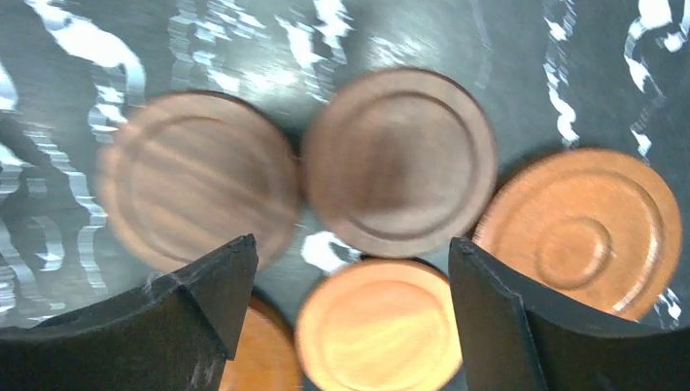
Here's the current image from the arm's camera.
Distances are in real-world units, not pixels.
### I'd like to know the distance between the point at (192, 138) and the point at (108, 157).
Approximately 41 mm

### Please report how much more distance separates the camera from the point at (196, 104) than from the point at (250, 238).
Approximately 39 mm

### Report the depth value at the point at (424, 74).
Approximately 183 mm

### Roughly how far is the point at (57, 34) from the point at (196, 104) in the actual scene?
Approximately 62 mm

### Estimate the distance from the camera to the point at (626, 124).
Approximately 196 mm

### Distance of the point at (192, 138) from the lens?
Approximately 192 mm

### Please tell me the depth of the point at (57, 34) as seen from the camera.
Approximately 182 mm

